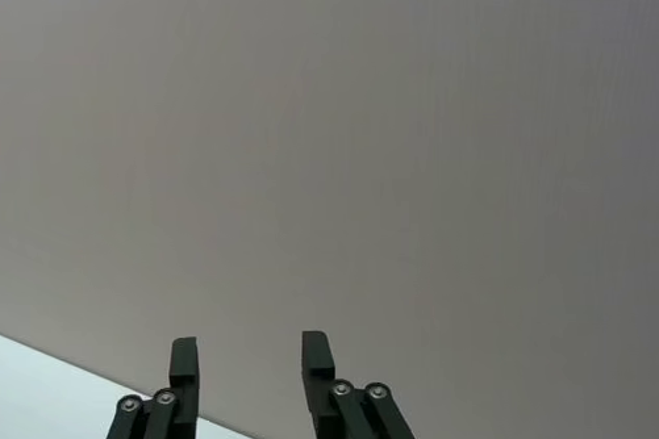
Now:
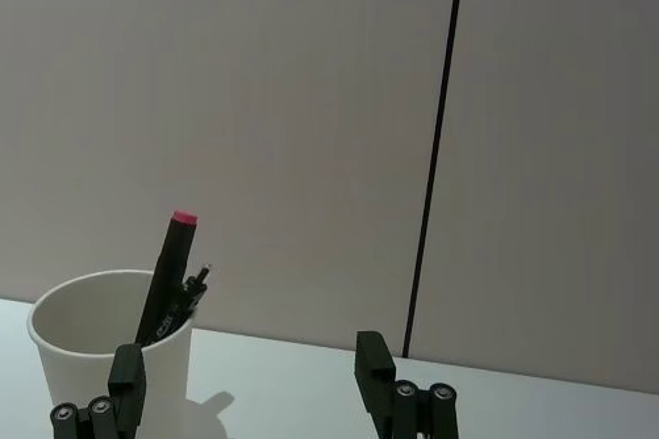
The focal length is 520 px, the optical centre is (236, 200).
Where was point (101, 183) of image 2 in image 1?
[261, 292]
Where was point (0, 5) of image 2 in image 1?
[162, 88]
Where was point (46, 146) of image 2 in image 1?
[202, 243]
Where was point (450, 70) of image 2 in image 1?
out of view
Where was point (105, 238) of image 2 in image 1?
[262, 354]
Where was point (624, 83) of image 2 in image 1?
out of view
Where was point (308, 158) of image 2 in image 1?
[548, 303]
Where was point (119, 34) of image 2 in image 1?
[291, 124]
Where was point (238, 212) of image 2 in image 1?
[434, 356]
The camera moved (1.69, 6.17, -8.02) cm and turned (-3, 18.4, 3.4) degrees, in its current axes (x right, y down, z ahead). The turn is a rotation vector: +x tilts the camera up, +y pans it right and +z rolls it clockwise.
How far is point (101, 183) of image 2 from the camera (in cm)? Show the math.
Match in image 1: (261, 292)
Lens distortion: small
With the camera's turn undone = (261, 292) rotated by (3, -18.4, -3.4) degrees = (96, 270)
Shift in y = 270 − 183 = 87 px
Pixels from centre = 270 − 200 = 70 px
Depth = (focal length × move down − pixels from centre × move ahead) / shift = (520 × 6.17 − 70 × (-8.02)) / 87 = (3208.4 − (-561.4)) / 87 = 3769.8 / 87 = 43.3 cm
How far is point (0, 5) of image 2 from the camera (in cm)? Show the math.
Match in image 1: (162, 88)
Lens distortion: small
With the camera's turn undone = (162, 88) rotated by (3, -18.4, -3.4) degrees = (-34, 56)
Shift in y = 56 − 5 = 51 px
Pixels from centre = 56 − 200 = -144 px
Depth = (focal length × move down − pixels from centre × move ahead) / shift = (520 × 6.17 − (-144) × (-8.02)) / 51 = (3208.4 − 1154.88) / 51 = 2053.52 / 51 = 40.3 cm
